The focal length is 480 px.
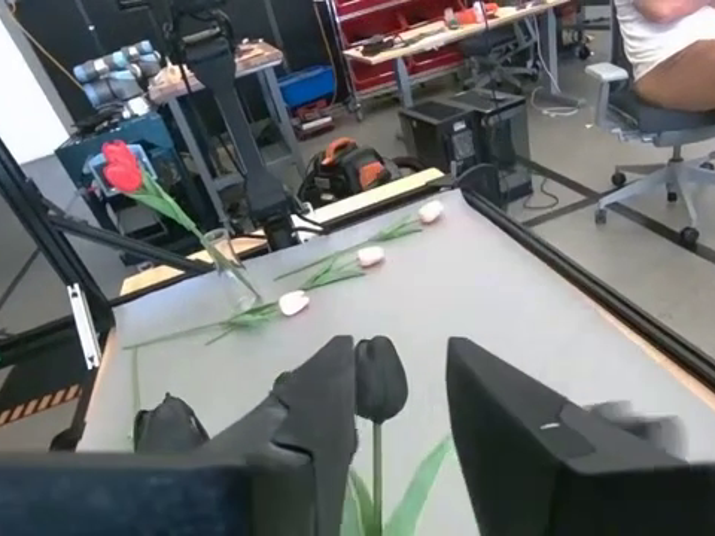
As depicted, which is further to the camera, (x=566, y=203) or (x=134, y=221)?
(x=134, y=221)

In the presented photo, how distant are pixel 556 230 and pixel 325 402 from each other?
2.393 m

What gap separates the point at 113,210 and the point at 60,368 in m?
0.940

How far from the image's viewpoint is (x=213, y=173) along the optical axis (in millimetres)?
2988

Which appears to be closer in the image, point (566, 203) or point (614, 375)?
point (614, 375)

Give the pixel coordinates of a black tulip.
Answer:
[379,378]

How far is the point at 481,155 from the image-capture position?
2.483 metres

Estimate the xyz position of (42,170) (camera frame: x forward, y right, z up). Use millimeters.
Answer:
(4092, -2692, 834)

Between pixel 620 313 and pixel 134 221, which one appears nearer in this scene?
pixel 620 313

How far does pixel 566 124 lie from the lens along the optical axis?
3.275 meters

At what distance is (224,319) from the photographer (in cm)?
80.4

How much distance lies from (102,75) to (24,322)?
1466 mm

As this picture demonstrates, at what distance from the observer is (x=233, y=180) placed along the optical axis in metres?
3.106

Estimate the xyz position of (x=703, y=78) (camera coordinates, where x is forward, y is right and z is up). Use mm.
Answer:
(1672, 1211, 665)

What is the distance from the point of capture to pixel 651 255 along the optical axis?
76.12 inches

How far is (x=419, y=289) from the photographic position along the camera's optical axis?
2.438ft

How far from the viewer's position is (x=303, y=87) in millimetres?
4118

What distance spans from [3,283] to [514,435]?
155.09 inches
